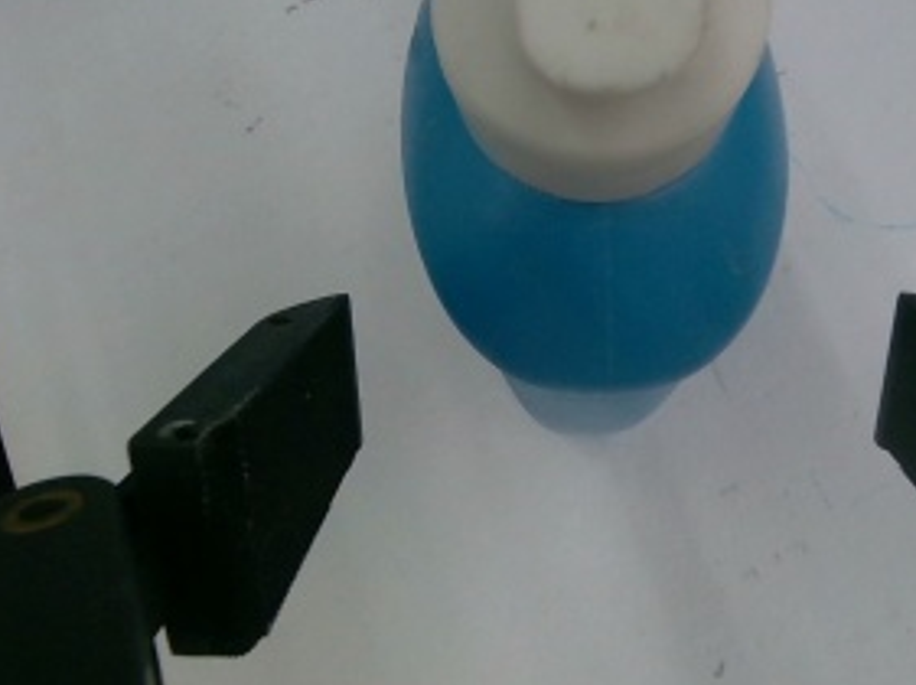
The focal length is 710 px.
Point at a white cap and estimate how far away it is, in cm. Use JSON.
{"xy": [598, 4], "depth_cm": 5.9}
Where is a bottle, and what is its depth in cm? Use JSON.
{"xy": [594, 119], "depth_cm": 6.3}
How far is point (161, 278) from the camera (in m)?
0.258
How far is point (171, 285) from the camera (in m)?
0.258
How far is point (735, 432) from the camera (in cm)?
24.1
